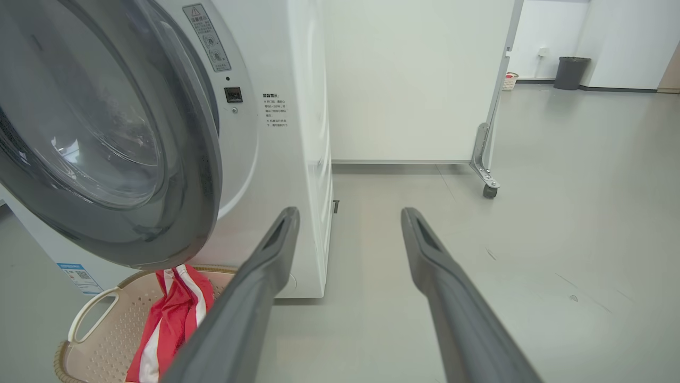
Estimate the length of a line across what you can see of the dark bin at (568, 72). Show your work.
Physical size ~ 23.7 cm
Edges: (557, 70), (582, 75)
Size in the image = sqrt((582 - 557)**2 + (75 - 70)**2) = 25 px
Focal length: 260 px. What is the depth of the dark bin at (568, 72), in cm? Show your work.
Distance = focal length * physical size / size in the image = 260 * 23.7 / 25 = 246.5 cm
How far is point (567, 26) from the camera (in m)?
2.542
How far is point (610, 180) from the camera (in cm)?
99.9
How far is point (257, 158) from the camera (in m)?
0.391
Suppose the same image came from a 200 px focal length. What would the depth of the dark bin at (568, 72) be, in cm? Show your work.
Distance = focal length * physical size / size in the image = 200 * 23.7 / 25 = 189.6 cm
